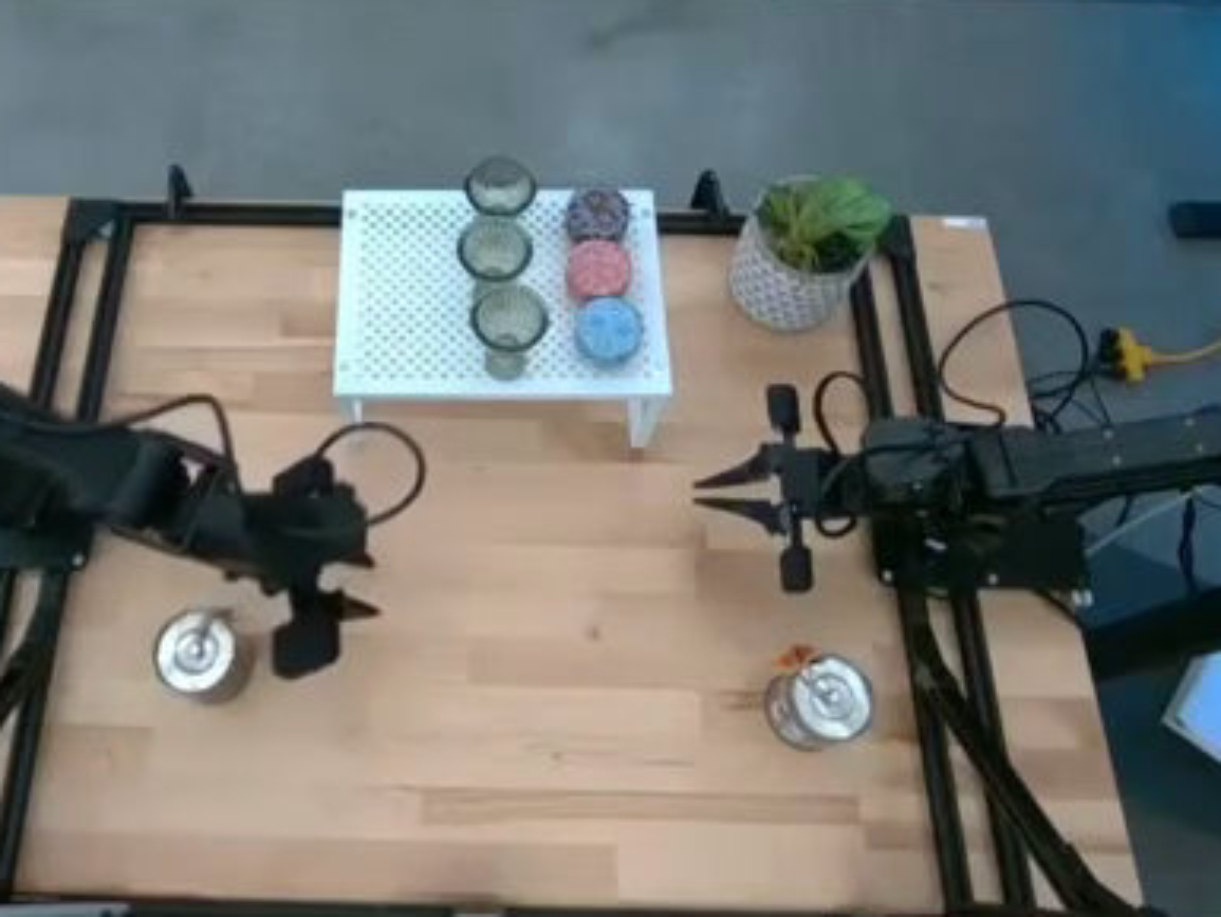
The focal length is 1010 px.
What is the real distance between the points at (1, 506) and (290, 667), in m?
0.309
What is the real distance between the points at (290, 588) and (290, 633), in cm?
3.9
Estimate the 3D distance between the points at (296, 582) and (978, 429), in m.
0.594
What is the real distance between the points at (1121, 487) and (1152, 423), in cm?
7.5
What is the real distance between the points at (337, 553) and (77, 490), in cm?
20.1
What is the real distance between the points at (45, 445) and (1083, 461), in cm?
82.0
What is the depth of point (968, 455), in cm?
86.8
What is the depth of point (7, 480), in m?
0.894
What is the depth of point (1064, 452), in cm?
84.9
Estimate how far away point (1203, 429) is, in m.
0.819
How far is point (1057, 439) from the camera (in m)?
0.854
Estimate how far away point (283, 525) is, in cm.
71.7
